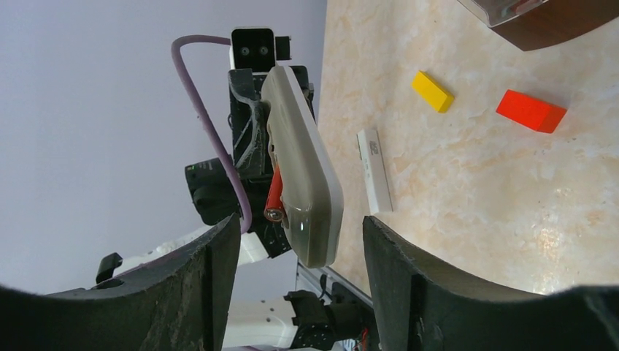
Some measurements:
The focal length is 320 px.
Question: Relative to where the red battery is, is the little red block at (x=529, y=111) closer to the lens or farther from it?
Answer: Farther.

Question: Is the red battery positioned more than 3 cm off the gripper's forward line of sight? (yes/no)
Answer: No.

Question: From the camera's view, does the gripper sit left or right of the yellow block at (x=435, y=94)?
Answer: Left.

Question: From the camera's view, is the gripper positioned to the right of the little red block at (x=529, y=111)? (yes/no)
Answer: No.

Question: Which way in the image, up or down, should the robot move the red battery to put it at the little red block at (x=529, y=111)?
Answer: Up.

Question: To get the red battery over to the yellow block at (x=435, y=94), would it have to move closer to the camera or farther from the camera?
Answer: Farther.

